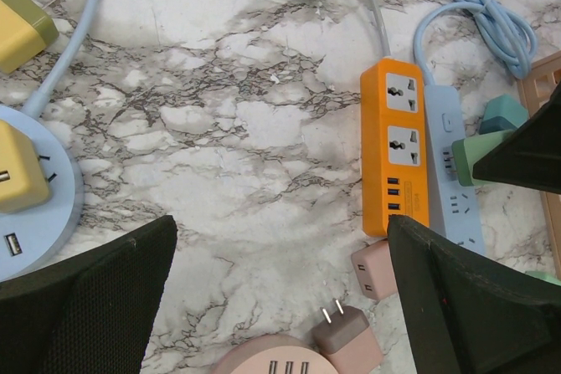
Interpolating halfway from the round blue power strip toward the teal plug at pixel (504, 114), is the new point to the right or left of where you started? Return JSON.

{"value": "right"}

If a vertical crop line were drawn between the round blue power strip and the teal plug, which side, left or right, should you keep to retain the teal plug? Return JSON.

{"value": "right"}

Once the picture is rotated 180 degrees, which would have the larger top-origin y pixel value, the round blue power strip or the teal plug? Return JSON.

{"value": "the teal plug"}

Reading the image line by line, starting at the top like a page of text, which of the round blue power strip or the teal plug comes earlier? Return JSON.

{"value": "the teal plug"}

